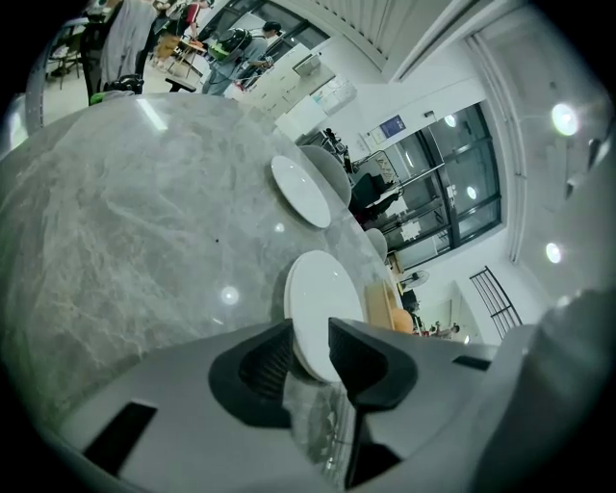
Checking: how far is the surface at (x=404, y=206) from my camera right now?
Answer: The photo places the surface at (x=404, y=206) at a depth of 2971 mm.
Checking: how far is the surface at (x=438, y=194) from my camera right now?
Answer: The surface at (x=438, y=194) sits 2598 mm from the camera.
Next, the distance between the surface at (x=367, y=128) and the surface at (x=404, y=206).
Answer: The distance of the surface at (x=367, y=128) from the surface at (x=404, y=206) is about 1913 mm.
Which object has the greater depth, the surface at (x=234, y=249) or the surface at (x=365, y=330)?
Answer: Checking the surface at (x=234, y=249) against the surface at (x=365, y=330), the farther from the camera turns out to be the surface at (x=234, y=249).
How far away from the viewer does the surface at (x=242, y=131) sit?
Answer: From where the picture was taken, the surface at (x=242, y=131) is about 187 mm away.
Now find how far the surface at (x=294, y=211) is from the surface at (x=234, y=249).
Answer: A straight line from the surface at (x=234, y=249) to the surface at (x=294, y=211) would be 121 mm long.
